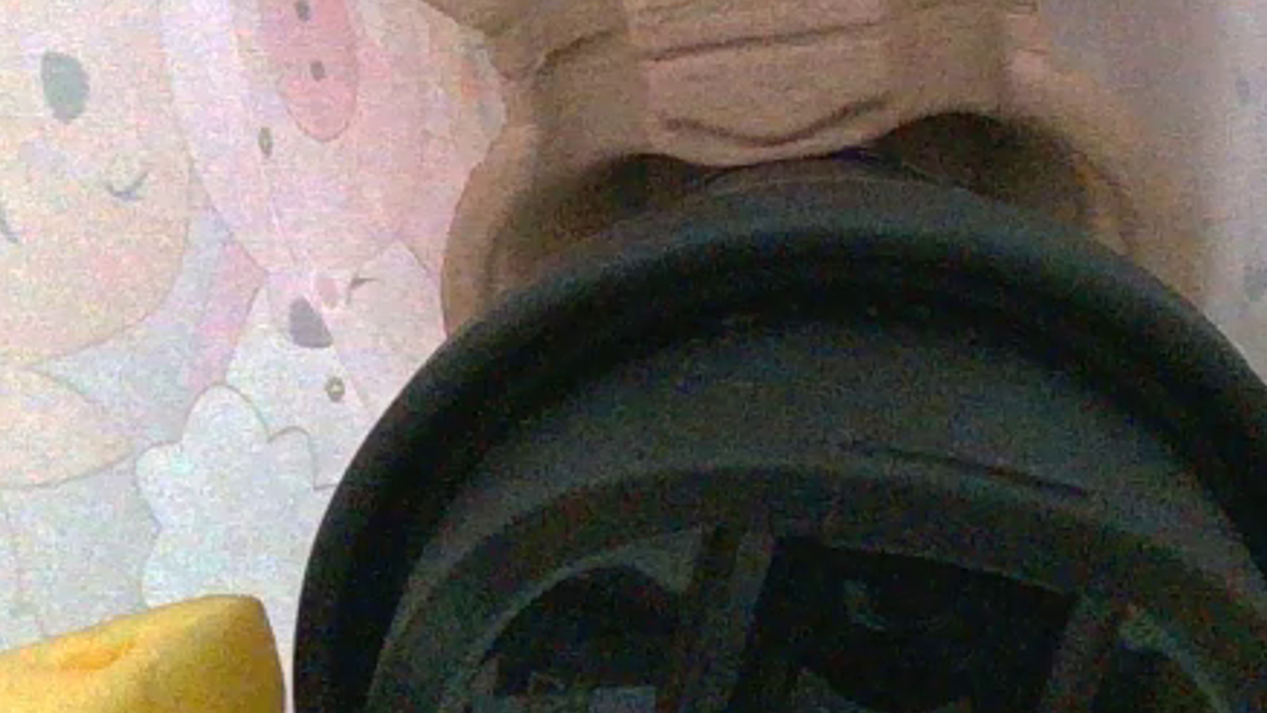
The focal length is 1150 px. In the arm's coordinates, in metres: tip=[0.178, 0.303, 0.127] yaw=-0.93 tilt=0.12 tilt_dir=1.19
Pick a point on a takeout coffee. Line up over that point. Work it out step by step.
Takeout coffee: at (824, 613)
Going straight down, the gripper lands at: (770, 651)
Error right in the picture ≈ 0.004 m
Error up in the picture ≈ 0.016 m
Picture right, in the arm's axes = (cos(yaw), sin(yaw)) = (cos(-0.93), sin(-0.93)) = (0.598, -0.802)
Picture up, in the arm's axes = (-sin(yaw), cos(yaw)) = (0.802, 0.598)
Move = error right · picture right + error up · picture up = 0.004 · (0.598, -0.802) + 0.016 · (0.802, 0.598) = (0.015, 0.006) m
New position = tip + move = (0.178, 0.303) + (0.015, 0.006) = (0.193, 0.309) m
Length of the move = √(0.015² + 0.006²) = 0.016 m
Lined up to begin with (within 0.02 m)? 0.016 < 0.02, so yes
